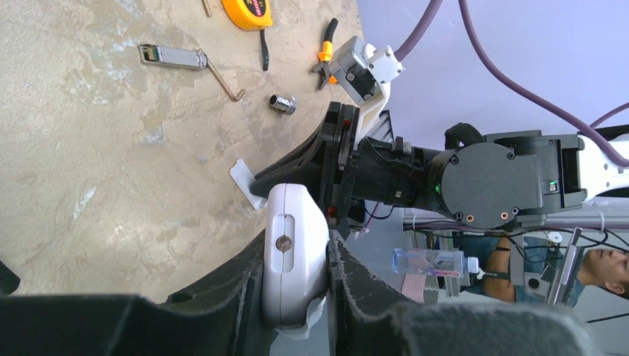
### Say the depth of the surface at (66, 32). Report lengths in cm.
Roughly 20.4 centimetres

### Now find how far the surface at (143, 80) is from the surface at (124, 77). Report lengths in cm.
Roughly 1.5 centimetres

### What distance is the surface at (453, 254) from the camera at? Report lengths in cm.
Roughly 69.5 centimetres

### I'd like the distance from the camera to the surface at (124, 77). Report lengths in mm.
Roughly 234 millimetres

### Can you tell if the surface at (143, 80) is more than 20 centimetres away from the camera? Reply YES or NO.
YES

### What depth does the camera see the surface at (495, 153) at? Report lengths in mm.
Roughly 204 millimetres

